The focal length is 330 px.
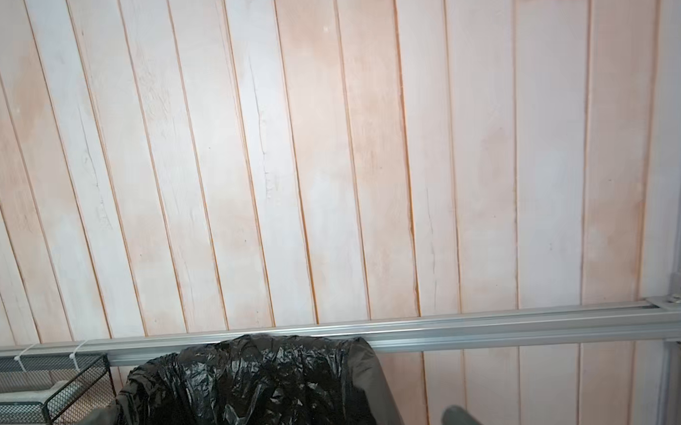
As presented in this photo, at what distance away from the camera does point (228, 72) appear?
0.431 metres

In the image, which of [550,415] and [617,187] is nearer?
[617,187]

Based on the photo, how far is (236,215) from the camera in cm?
45.7

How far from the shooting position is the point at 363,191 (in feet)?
1.485

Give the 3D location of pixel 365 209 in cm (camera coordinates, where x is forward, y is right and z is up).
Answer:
(45.6, 2.8, 0.2)

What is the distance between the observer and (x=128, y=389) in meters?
0.333

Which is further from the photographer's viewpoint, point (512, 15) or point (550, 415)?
point (550, 415)

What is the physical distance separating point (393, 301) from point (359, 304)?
0.047 meters

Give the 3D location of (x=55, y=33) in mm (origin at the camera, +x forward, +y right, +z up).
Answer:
(413, -401, 239)

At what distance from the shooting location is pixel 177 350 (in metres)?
0.436

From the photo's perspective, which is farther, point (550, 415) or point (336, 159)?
point (550, 415)

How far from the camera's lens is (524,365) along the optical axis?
1.591ft

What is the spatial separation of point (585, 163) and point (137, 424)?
1.858ft

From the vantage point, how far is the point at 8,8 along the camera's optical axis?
40.4 cm

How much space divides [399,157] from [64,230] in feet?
1.687

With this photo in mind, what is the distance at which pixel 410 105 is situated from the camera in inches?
17.14

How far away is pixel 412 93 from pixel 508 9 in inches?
4.68

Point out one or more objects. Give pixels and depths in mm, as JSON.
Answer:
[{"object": "black bag", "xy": [261, 407], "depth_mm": 384}]
